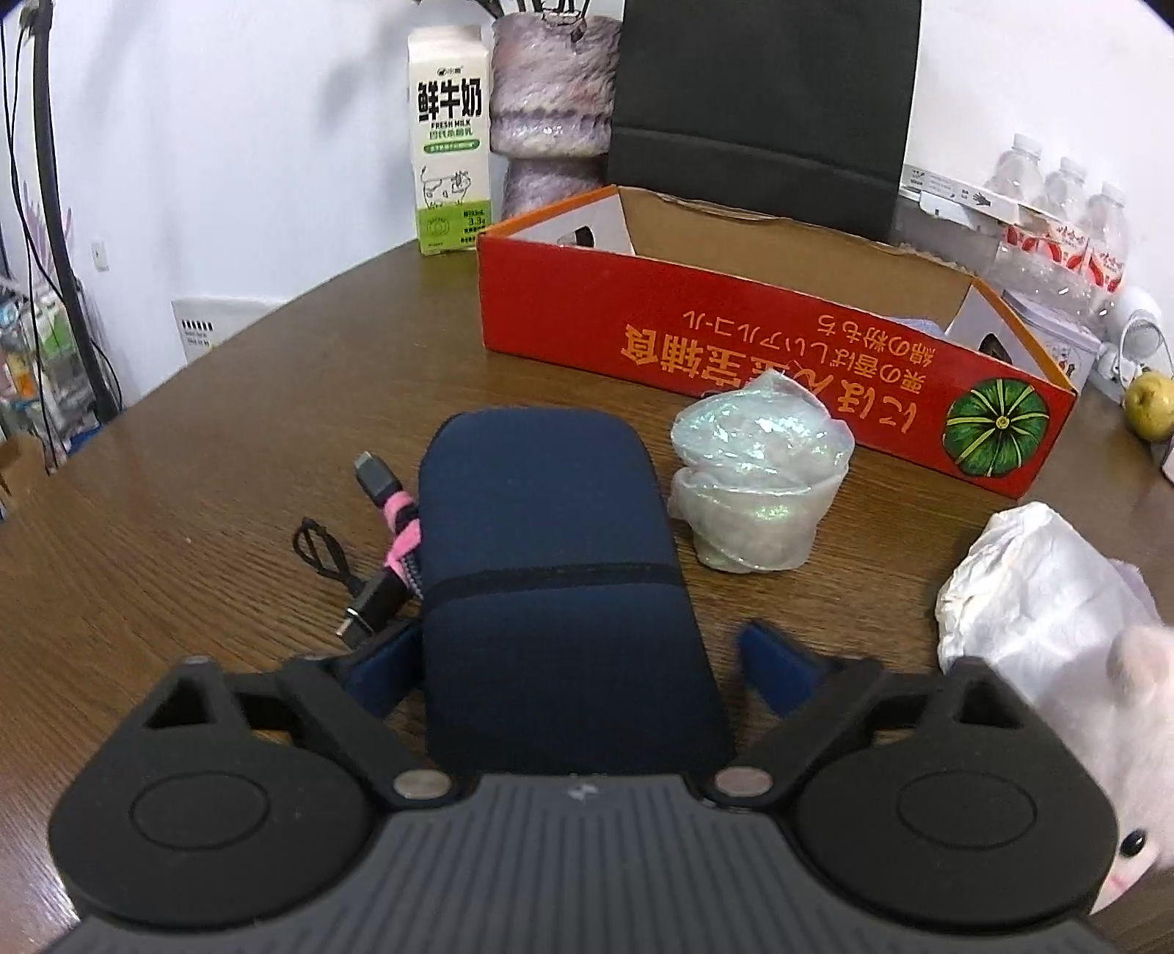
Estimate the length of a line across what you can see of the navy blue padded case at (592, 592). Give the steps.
Real size ≈ 6.6 cm
Opposite edges: (423, 598), (685, 589)
Size in the image = sqrt((685 - 423)^2 + (598 - 589)^2) = 262 px
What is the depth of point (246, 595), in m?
0.169
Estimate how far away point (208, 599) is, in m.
0.165
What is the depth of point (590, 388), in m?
0.283
